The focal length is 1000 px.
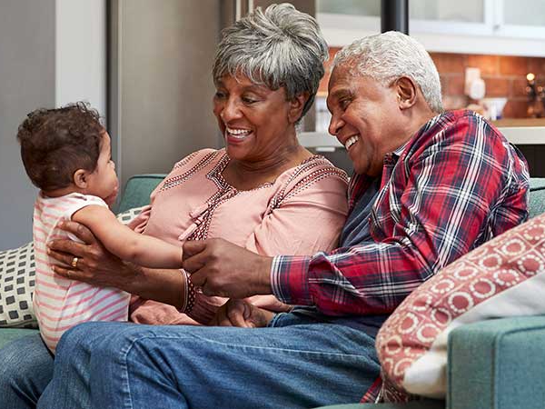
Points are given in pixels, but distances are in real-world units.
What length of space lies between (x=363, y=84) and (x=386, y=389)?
62cm

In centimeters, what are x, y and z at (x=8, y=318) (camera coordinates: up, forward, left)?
(-30, 259, 69)

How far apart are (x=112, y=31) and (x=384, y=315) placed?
3.36 metres

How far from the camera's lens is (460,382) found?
1211 millimetres

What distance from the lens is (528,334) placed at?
1.21 metres

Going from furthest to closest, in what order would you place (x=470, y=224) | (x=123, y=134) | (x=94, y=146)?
(x=123, y=134) > (x=94, y=146) > (x=470, y=224)

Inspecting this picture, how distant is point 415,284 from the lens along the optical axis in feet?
5.07

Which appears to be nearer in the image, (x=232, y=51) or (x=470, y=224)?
(x=470, y=224)

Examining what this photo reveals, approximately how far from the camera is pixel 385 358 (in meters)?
1.31

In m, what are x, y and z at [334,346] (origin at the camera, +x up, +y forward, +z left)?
(-0.23, 1.61, -0.10)

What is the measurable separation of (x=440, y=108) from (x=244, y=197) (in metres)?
0.43

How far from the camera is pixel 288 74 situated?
2.02 m

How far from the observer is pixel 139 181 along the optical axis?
2928mm

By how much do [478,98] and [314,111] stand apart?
6.11ft

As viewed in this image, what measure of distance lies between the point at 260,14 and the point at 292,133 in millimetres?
256

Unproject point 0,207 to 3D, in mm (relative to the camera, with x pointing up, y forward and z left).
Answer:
(-15, 4579, 1255)

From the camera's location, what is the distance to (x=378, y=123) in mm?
1811

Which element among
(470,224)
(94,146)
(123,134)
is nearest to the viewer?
(470,224)

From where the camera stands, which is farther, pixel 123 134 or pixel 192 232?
pixel 123 134

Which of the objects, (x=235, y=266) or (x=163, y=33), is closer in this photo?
(x=235, y=266)

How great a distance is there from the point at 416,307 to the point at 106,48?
12.1 feet

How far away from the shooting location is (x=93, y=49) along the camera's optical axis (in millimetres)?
4741

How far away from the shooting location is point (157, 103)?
4.78 meters
